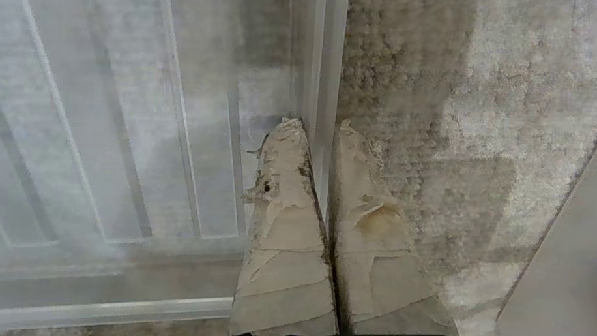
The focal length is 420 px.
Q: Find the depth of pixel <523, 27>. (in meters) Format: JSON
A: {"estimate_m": 0.112}
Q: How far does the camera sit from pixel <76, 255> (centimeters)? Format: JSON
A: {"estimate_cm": 17.5}
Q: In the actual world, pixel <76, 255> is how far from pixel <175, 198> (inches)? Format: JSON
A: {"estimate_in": 2.2}
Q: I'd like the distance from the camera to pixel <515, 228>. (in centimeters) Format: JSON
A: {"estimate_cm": 16.0}
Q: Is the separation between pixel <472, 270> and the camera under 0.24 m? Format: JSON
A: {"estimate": true}
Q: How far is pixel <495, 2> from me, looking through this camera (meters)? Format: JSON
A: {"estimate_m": 0.108}
